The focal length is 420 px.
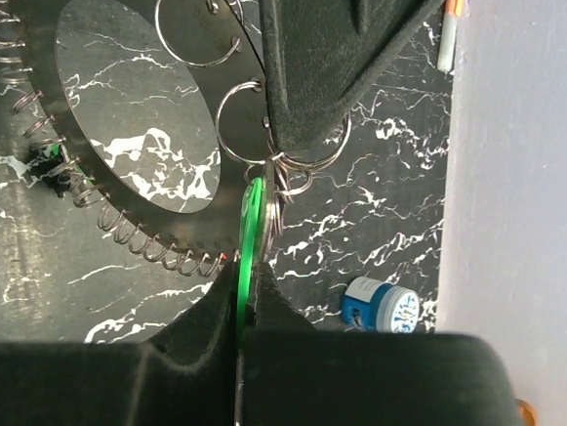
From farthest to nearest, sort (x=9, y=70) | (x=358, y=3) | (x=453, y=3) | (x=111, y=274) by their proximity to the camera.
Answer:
(x=453, y=3) → (x=111, y=274) → (x=9, y=70) → (x=358, y=3)

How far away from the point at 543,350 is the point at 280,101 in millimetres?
689

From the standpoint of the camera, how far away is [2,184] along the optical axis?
0.251 meters

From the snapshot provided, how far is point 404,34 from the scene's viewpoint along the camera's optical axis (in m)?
0.102

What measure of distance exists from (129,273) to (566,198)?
0.575 m

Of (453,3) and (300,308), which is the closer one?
(300,308)

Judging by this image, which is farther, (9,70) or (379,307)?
(379,307)

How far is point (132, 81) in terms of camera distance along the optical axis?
30.0 cm

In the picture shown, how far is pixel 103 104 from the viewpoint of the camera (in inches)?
11.30

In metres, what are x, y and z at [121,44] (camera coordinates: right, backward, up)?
(-0.113, -0.290, 0.117)

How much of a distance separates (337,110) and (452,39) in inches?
22.82

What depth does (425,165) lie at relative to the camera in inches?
24.30

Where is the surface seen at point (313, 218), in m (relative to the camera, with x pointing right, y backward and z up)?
(0.032, -0.458, -0.006)

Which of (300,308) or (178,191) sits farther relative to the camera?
(300,308)

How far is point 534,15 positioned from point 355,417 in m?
0.704

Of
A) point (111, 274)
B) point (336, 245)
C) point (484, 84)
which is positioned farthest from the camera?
point (484, 84)

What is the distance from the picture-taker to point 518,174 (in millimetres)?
622

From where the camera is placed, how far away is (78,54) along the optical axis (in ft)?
0.891

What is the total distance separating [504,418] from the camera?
0.031m

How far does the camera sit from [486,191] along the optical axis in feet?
2.150

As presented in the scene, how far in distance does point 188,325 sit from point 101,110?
243 millimetres

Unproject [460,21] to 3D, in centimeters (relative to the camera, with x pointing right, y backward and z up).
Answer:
(26.1, -63.7, 28.4)

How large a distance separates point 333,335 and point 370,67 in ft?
0.281
